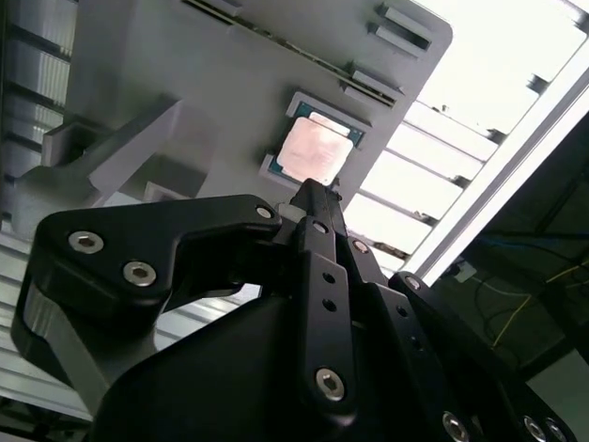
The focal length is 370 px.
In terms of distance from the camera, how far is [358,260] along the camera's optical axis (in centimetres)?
11.8

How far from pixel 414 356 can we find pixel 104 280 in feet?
0.206

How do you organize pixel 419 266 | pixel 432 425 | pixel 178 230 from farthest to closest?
1. pixel 419 266
2. pixel 178 230
3. pixel 432 425

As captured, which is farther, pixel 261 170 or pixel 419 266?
pixel 419 266

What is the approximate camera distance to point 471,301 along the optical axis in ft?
4.722

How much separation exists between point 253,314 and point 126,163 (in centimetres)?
14.6

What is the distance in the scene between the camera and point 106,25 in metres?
0.232

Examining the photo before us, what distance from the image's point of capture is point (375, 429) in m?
0.066

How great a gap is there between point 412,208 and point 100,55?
25.1 cm

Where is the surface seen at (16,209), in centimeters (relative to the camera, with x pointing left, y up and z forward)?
(10.7, 0.5, 14.0)

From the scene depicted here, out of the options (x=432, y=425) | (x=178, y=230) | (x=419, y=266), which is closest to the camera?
(x=432, y=425)

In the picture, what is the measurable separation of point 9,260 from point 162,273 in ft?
1.199

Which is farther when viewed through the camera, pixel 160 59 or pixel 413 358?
pixel 160 59

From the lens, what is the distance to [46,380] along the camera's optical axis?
445 mm

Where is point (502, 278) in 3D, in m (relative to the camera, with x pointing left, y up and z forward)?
(-0.755, -0.210, 1.350)

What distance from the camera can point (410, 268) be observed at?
13.03 inches

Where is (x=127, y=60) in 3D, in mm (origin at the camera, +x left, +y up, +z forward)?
(110, 106, 242)

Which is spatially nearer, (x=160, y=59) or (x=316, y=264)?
(x=316, y=264)

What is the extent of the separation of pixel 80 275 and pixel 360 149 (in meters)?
0.215

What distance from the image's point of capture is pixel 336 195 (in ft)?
0.551

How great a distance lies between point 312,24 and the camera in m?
0.227

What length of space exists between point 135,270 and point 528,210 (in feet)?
4.416

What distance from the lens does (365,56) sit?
0.235m
